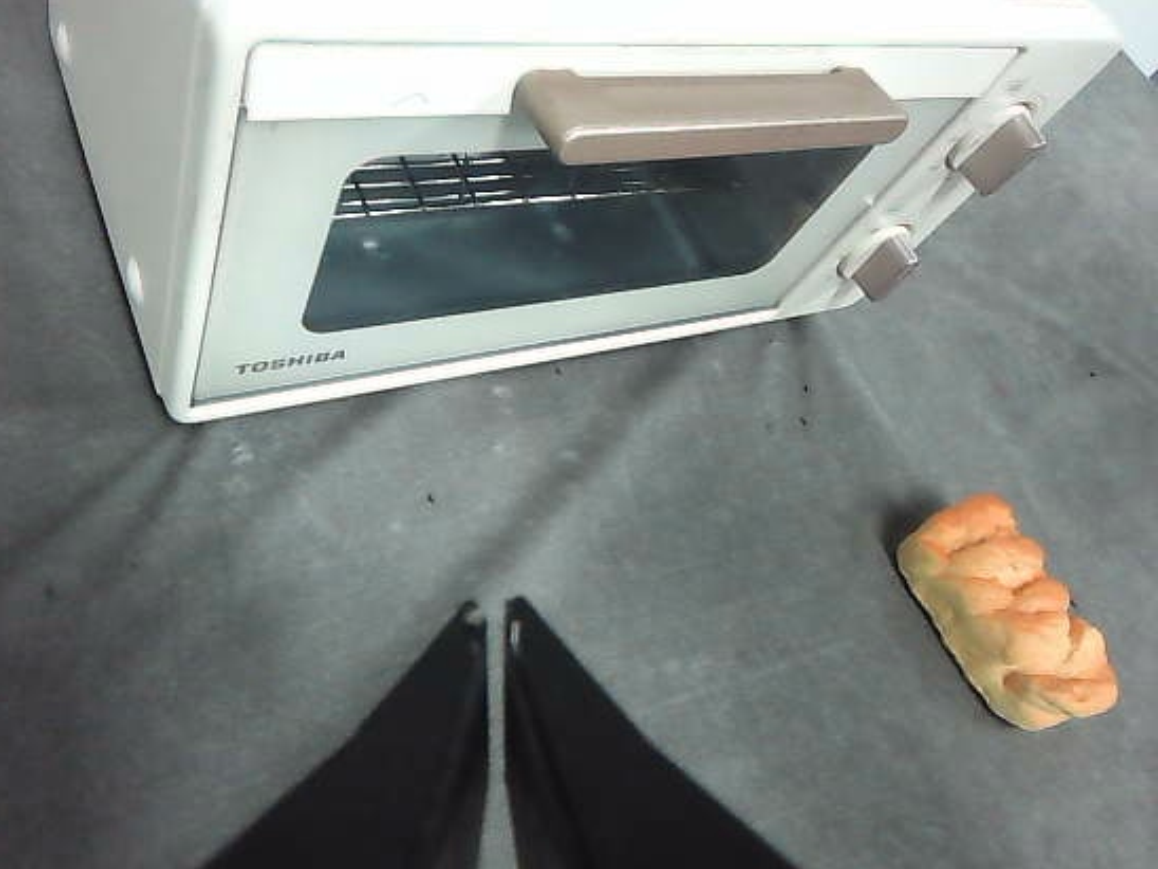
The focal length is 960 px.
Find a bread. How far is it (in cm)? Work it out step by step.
Position in the image: (1034, 656)
Edges: (955, 657), (1061, 584)
Size in the image = sqrt((1061 - 955)^2 + (657 - 584)^2) = 129 px
True size: about 5.5 cm
Depth = focal length * true size / size in the image = 960 * 5.5 / 129 = 40.9 cm
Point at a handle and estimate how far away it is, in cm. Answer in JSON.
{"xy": [596, 121], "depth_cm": 25.4}
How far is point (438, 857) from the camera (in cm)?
7.6
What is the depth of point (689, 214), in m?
0.463
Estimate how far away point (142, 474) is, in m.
0.359
